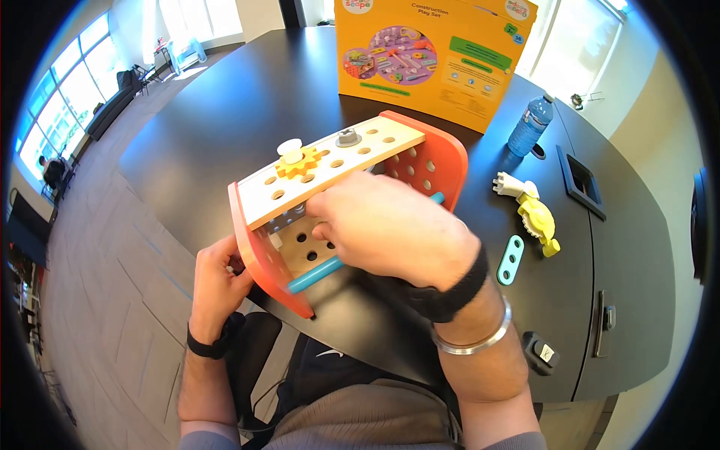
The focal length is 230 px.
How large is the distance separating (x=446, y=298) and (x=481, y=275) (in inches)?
1.26

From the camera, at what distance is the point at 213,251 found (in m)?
0.246

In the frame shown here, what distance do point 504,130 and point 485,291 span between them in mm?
511

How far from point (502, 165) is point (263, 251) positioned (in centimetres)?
54.2

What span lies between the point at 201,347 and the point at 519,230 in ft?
1.846

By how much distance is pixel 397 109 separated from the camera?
1.773ft

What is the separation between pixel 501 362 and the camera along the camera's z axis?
161 mm

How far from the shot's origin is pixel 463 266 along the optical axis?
0.451 feet

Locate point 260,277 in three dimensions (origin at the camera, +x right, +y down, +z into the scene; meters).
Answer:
(-0.079, 0.041, 0.173)

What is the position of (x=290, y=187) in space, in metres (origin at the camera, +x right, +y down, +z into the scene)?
(-0.069, -0.040, 0.228)

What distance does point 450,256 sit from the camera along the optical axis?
0.449 feet

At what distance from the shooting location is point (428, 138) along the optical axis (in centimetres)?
25.2

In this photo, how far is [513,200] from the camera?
0.395 metres

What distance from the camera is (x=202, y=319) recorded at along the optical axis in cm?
22.8

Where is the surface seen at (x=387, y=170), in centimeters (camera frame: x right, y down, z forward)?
(5.1, -9.6, 38.6)

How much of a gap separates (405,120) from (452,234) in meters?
0.198

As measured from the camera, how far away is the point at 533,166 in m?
0.460

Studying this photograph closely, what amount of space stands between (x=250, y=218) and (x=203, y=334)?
17.5 cm
